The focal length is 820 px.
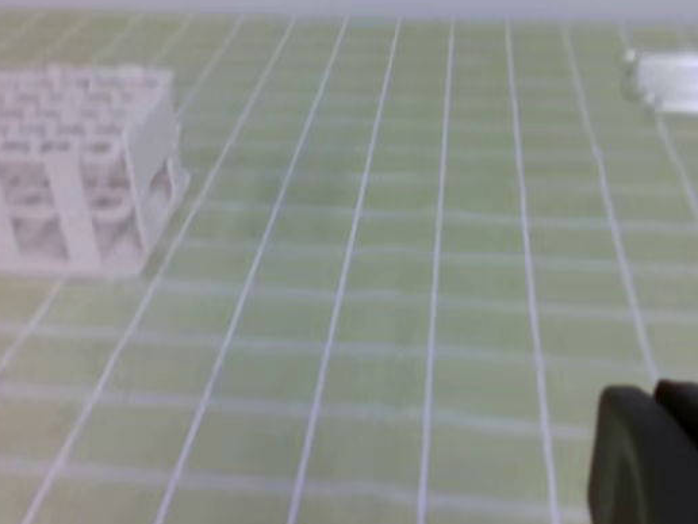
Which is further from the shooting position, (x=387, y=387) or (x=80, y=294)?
(x=80, y=294)

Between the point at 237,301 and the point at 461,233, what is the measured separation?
129mm

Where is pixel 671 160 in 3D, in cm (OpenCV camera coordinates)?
(19.7, -6.2, 51.0)

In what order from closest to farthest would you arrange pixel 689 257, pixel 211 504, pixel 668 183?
pixel 211 504
pixel 689 257
pixel 668 183

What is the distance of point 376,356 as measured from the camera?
0.364m

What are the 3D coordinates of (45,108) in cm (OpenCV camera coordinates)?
(-15.8, -7.9, 42.9)

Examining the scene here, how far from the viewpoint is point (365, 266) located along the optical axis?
42.1 centimetres

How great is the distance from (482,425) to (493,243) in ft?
0.442

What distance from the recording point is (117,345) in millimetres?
372

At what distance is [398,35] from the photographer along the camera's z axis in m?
0.697

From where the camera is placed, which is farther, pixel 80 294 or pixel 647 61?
pixel 647 61

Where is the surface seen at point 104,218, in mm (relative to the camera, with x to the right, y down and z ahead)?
(-117, -21, 395)

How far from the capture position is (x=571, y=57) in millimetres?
651

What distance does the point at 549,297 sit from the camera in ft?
1.307

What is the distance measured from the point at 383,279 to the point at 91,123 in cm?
16.5

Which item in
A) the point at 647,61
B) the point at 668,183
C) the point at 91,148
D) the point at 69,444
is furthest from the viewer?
the point at 647,61

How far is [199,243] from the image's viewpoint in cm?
44.2

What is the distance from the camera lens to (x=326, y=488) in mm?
304

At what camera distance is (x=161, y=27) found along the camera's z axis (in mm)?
724

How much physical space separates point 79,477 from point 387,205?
0.765 ft

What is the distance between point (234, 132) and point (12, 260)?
0.188 meters

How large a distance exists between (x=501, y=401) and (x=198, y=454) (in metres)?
0.124

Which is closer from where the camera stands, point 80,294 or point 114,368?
point 114,368
